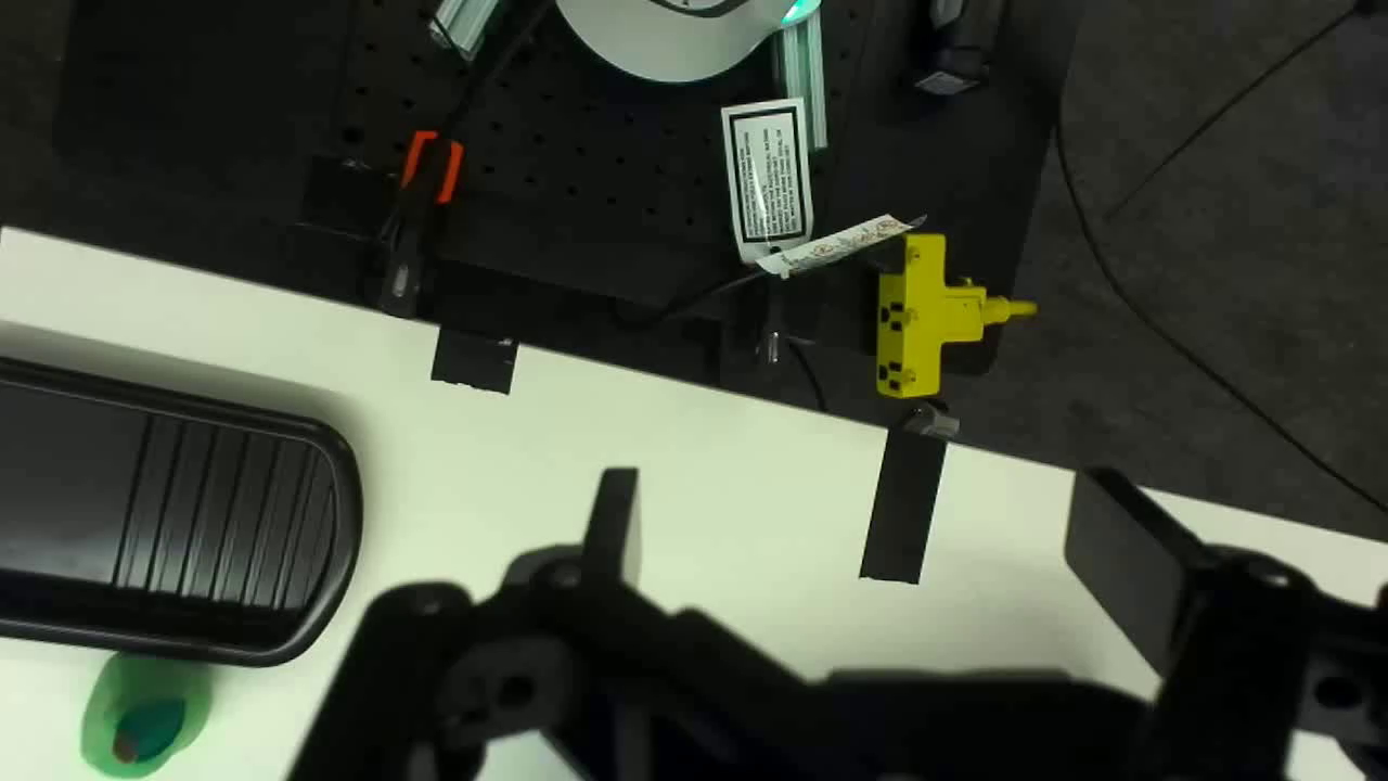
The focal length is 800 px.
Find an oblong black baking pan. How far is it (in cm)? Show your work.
Pixel: (180, 497)
Edge pixels: (153, 654), (187, 396)
Apparent span = sqrt((187 - 153)^2 + (654 - 396)^2) = 260 px
Actual span: about 15.4 cm
Distance = focal length * actual span / apparent span = 800 * 15.4 / 260 = 47.4 cm
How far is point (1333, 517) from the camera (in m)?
1.72
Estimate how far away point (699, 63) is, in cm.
49.8
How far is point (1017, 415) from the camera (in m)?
1.50
